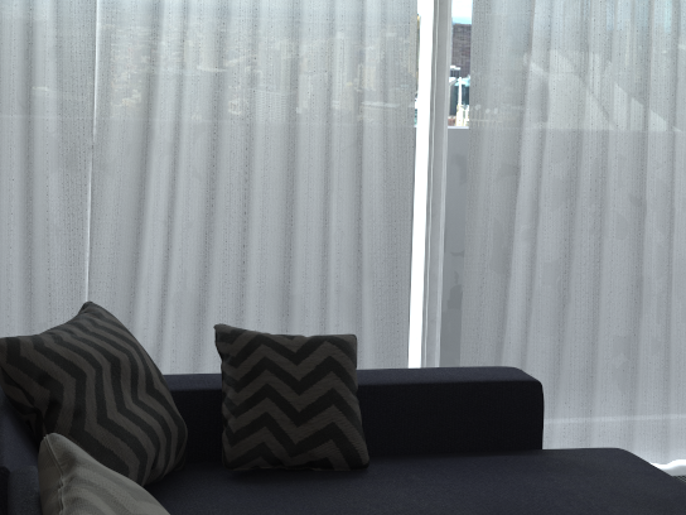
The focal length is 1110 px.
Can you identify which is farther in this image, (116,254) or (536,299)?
(536,299)

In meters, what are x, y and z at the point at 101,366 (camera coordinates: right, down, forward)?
(-0.58, 0.26, 2.70)

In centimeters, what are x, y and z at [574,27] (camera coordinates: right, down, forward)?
(82, -81, 394)

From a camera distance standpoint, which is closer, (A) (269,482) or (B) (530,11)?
(A) (269,482)

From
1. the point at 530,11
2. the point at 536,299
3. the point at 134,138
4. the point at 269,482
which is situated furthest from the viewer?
the point at 536,299

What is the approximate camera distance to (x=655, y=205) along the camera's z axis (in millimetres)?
4184

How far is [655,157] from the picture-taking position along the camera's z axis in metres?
4.16

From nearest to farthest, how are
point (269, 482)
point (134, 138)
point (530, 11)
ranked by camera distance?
point (269, 482), point (134, 138), point (530, 11)

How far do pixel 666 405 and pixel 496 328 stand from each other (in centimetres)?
75

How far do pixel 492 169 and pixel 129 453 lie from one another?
1.85 metres

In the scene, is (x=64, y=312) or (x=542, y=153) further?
(x=542, y=153)

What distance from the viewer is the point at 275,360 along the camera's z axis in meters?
3.10

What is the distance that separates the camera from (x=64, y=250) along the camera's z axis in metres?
3.59

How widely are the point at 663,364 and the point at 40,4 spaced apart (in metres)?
2.56

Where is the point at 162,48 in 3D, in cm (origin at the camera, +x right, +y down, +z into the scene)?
(-59, -68, 358)

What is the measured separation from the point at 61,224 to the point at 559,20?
189 centimetres

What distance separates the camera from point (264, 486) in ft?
9.58

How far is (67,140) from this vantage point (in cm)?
352

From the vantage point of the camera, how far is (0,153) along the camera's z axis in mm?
3469

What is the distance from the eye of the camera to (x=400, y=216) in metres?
3.92

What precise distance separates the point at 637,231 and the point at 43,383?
2.36 meters

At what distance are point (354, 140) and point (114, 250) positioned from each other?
0.89 m

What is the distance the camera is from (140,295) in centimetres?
367
